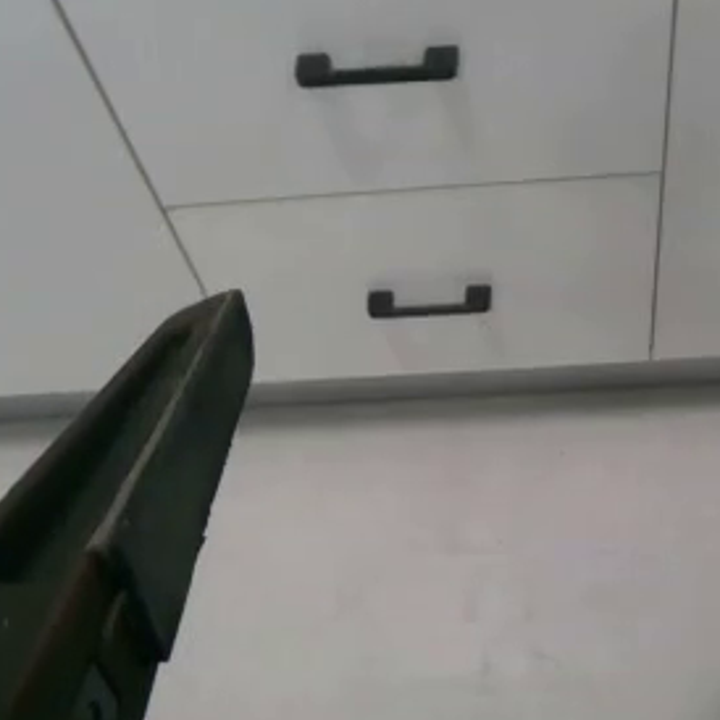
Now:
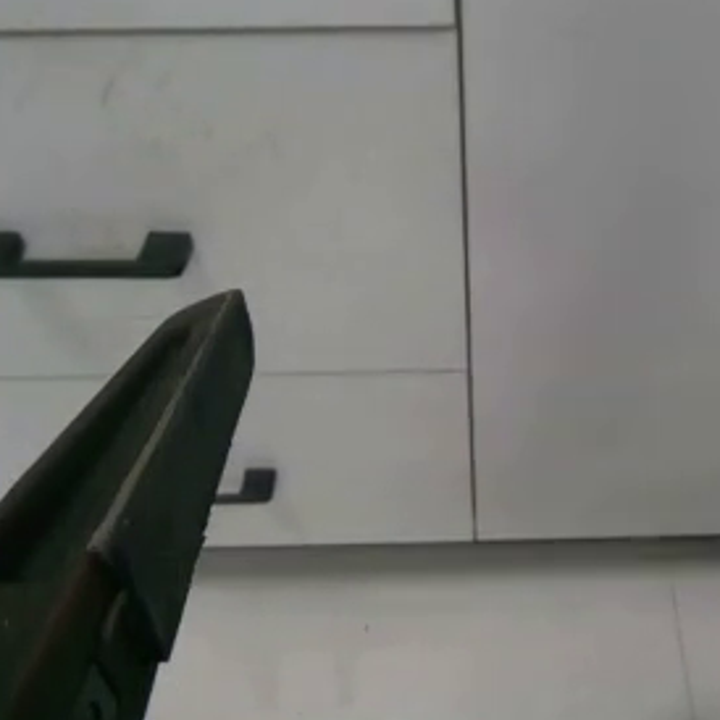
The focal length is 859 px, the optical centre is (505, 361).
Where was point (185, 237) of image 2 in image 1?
[453, 50]
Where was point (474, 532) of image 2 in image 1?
[650, 352]
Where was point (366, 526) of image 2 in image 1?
[557, 348]
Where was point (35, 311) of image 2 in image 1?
[328, 131]
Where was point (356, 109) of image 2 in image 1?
out of view
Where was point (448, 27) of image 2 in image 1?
out of view
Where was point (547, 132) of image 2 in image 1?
out of view
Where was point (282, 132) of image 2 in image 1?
out of view
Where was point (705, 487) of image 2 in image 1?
out of view
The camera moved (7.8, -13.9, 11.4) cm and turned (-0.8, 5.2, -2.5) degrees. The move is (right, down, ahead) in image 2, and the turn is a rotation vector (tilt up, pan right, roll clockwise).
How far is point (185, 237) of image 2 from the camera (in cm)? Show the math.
In image 1: (453, 50)
Lens distortion: small
Without the rotation = (453, 50) rotated by (0.8, -5.2, 2.5) degrees = (388, 30)
Disparity in y = 30 - 237 = -207 px
Pixels from centre = 30 - 361 = -331 px
Depth = (focal length * move down - pixels from centre * move ahead) / disparity = (859 * (-13.9) - (-331) * 11.4) / (-207) = (-11940.1 - (-3773.4)) / (-207) = -8166.7 / (-207) = 39.5 cm
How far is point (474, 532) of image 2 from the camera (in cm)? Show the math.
In image 1: (650, 352)
Lens distortion: small
Without the rotation = (650, 352) rotated by (0.8, -5.2, 2.5) degrees = (571, 345)
Disparity in y = 345 - 532 = -187 px
Pixels from centre = 345 - 361 = -16 px
Depth = (focal length * move down - pixels from centre * move ahead) / disparity = (859 * (-13.9) - (-16) * 11.4) / (-187) = (-11940.1 - (-182.4)) / (-187) = -11757.7 / (-187) = 62.9 cm
